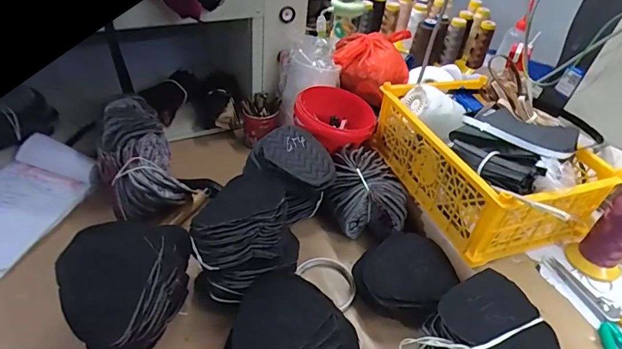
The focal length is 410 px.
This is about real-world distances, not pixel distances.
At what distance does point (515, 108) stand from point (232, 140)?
0.443 meters

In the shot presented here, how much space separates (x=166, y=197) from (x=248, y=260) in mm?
145

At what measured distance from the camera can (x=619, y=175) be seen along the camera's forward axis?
50.6cm

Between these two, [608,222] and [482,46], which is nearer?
[608,222]

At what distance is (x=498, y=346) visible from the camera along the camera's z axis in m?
0.367

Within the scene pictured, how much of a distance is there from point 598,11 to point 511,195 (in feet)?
1.110

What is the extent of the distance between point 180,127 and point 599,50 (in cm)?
63.0

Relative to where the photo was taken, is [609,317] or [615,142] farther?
[615,142]

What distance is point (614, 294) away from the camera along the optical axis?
494 mm

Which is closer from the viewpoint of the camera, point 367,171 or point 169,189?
point 169,189

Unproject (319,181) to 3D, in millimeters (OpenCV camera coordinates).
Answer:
(12, 9, 539)

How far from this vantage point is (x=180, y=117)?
688mm

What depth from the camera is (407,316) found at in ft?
1.581

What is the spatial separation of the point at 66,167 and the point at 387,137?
0.466m

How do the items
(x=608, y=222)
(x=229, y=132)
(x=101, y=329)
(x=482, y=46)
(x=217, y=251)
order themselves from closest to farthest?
1. (x=101, y=329)
2. (x=217, y=251)
3. (x=608, y=222)
4. (x=229, y=132)
5. (x=482, y=46)

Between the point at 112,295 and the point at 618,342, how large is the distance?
51.7 cm

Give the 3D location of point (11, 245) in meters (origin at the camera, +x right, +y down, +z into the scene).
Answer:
(-0.353, 0.084, 0.486)

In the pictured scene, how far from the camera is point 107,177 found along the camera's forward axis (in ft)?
1.690

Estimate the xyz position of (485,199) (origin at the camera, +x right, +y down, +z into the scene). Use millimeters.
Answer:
(198, 28, 469)

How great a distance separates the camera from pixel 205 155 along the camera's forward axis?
2.175ft

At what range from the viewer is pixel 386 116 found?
2.105 feet

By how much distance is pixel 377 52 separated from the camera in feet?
2.310

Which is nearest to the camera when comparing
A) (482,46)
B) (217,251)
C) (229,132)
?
(217,251)
